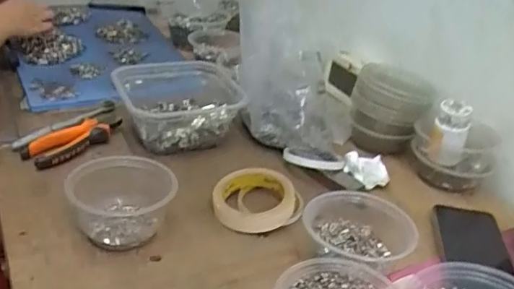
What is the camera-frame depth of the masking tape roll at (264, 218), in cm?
64.2
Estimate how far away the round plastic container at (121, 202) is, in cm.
58.6
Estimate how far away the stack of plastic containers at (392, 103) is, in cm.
79.7
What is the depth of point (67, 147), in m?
0.711
